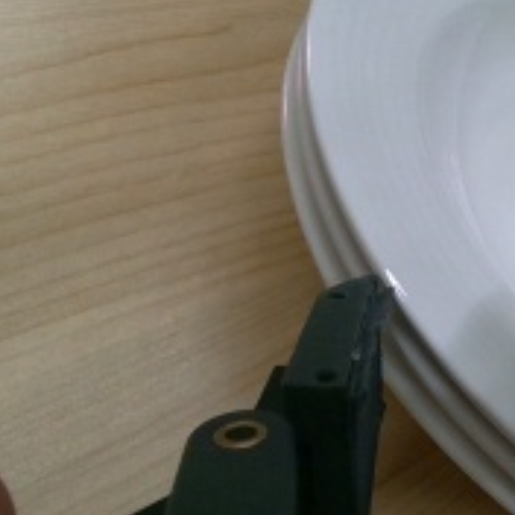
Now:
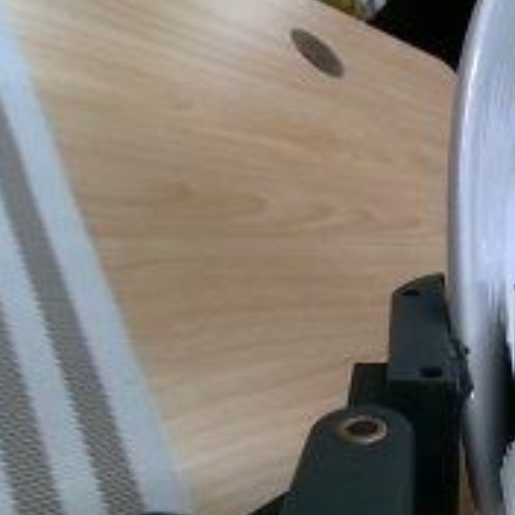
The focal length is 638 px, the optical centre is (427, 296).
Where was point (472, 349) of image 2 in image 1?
moved
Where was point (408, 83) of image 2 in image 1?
out of view
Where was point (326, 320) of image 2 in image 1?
out of view
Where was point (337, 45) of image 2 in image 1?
out of view
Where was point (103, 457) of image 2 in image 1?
out of view
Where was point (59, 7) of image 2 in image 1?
out of view
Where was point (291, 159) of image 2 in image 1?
out of view
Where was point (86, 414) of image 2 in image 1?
out of view
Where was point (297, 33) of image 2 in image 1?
out of view
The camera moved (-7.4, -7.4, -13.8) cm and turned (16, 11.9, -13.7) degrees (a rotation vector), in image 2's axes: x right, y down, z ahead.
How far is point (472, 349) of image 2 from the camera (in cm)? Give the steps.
In image 1: it moved, so can't triangulate
Depth by eye: about 9.0 cm
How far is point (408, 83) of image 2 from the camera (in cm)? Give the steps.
In image 1: out of view, so can't triangulate
Depth by eye: about 58.3 cm
